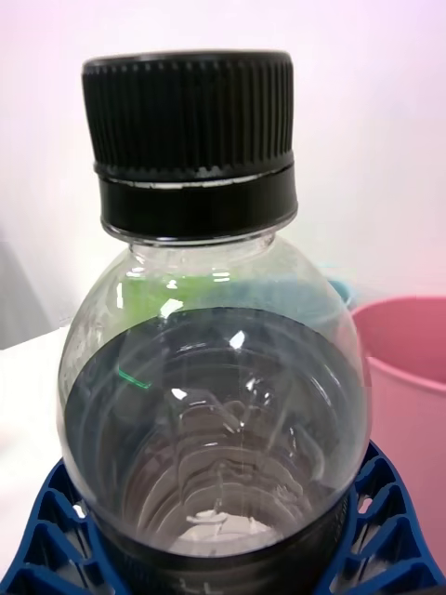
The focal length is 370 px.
The z-distance from the camera to the spot at pixel (364, 25) is 345 millimeters.
The spot at pixel (35, 107) lies at roughly 783 millimeters from the camera.
Comparing how far the spot at pixel (413, 233) and the spot at pixel (37, 51) are from the camera, the farther is the spot at pixel (37, 51).
Of the spot at pixel (365, 16) and the spot at pixel (45, 271), the one farther from the camera is the spot at pixel (45, 271).
The Euclidean distance from the spot at pixel (37, 51) to the spot at pixel (365, 16) measures 649 millimeters.
